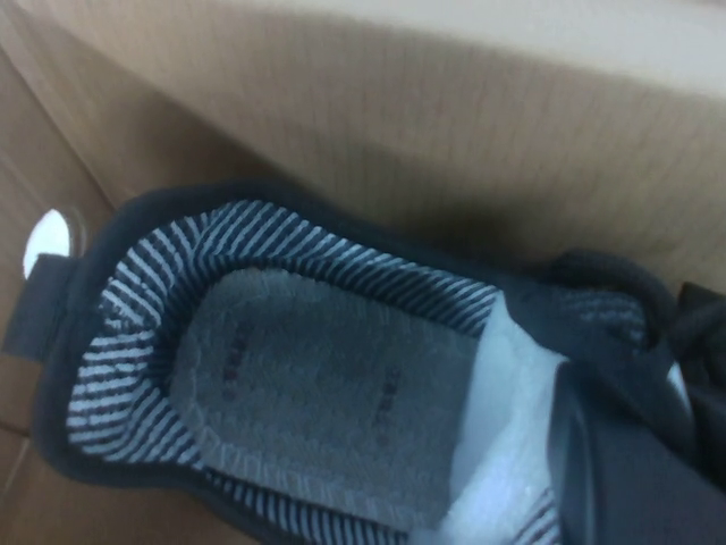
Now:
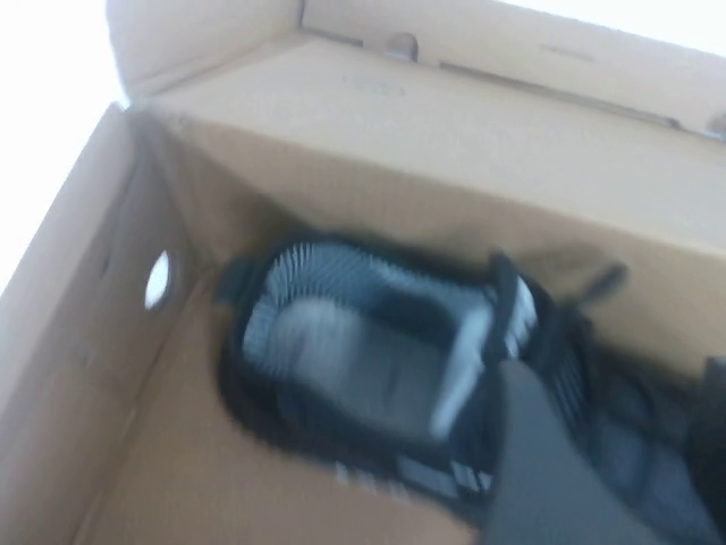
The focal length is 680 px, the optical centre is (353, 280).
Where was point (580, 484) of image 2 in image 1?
on the gripper
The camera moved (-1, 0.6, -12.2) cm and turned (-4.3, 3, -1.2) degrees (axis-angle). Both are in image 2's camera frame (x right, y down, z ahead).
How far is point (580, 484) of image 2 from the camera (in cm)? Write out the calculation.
Match in image 1: it moves with the camera, so can't triangulate
Estimated depth ≈ 7.8 cm
